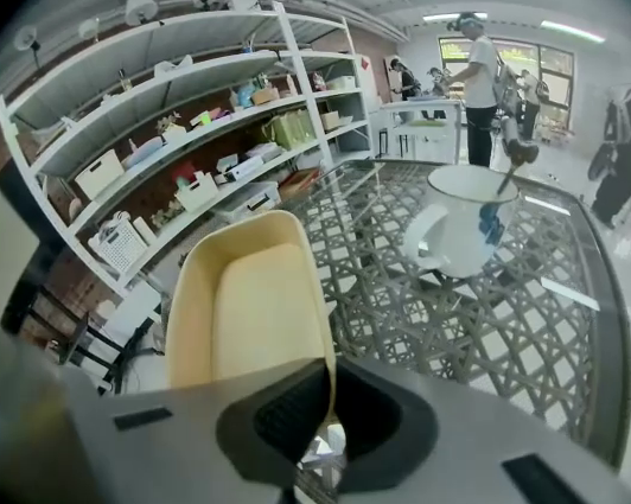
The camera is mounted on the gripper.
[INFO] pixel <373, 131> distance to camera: 90.9 in
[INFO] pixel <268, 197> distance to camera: 50.2 in
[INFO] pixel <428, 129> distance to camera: 44.7 in
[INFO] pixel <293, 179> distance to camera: 75.1 in
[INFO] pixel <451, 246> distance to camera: 4.7 in
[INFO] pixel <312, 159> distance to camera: 90.2 in
